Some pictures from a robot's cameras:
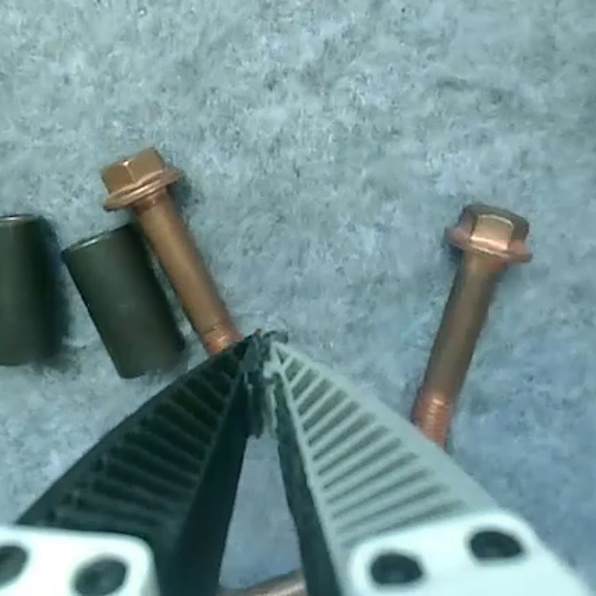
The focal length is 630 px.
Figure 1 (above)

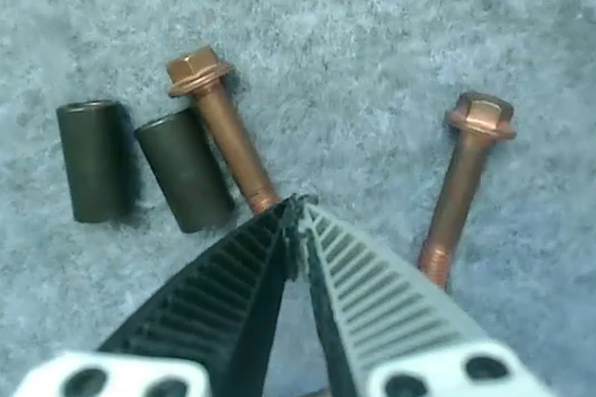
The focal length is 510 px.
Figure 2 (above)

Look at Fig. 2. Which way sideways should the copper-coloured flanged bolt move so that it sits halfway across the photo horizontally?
Right.
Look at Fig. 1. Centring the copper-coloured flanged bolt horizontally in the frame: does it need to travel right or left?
Right.
